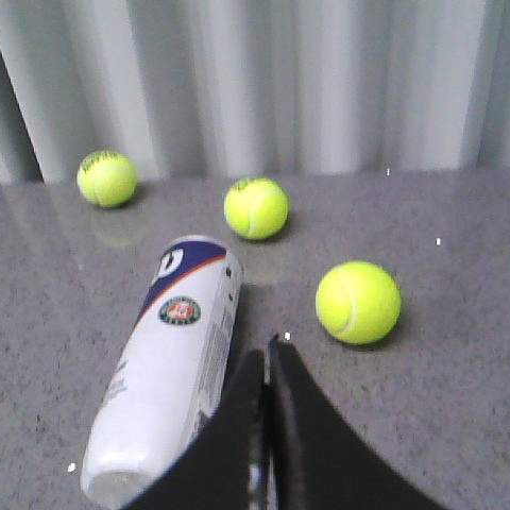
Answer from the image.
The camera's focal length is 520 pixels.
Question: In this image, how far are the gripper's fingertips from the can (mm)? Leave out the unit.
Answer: 215

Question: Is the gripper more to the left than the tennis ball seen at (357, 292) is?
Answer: Yes

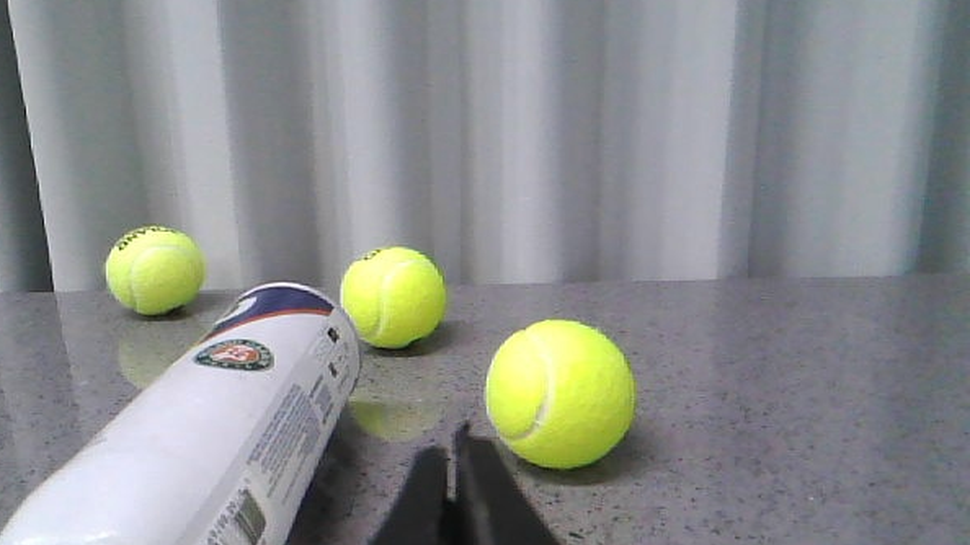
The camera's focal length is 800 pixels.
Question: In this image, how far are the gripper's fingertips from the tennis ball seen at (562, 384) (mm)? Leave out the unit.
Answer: 222

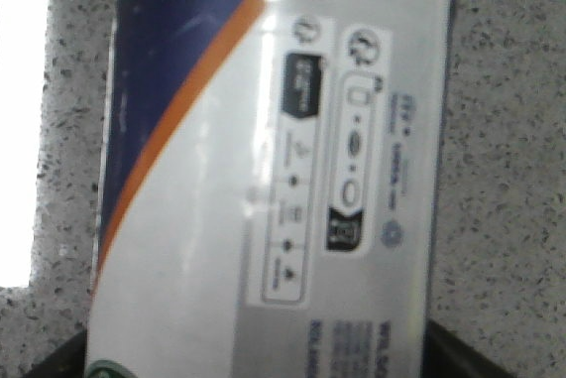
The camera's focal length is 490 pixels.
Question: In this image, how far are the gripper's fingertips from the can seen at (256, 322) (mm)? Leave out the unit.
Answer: 46

